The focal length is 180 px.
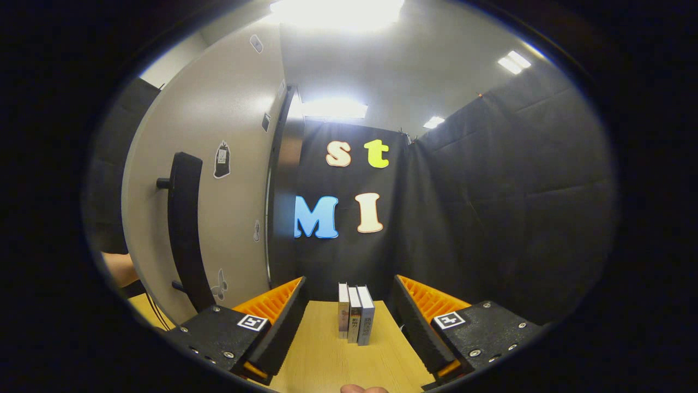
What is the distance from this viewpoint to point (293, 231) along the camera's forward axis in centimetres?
65.8

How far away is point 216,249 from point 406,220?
97.0 centimetres

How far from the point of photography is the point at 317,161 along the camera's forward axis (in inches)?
46.49

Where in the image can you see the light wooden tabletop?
(338, 365)

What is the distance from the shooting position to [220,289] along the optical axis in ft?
0.498

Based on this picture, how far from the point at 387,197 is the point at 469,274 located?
72.6cm

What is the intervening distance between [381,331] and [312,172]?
3.553 ft

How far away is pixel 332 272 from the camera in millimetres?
888

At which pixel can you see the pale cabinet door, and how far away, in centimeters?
(218, 207), 18.1 centimeters

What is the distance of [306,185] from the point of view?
1.087 metres

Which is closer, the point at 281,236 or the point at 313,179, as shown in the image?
the point at 281,236

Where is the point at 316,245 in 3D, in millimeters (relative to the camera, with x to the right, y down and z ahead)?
(-187, 283, 933)

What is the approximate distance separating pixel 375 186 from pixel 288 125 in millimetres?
800

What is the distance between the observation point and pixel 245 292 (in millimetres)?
226

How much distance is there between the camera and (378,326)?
1.655 feet

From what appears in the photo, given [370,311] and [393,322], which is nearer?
[370,311]

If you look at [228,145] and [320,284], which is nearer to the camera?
[228,145]

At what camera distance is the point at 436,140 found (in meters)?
0.941

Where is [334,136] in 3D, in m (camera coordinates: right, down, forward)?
(-0.124, -0.587, 1.308)
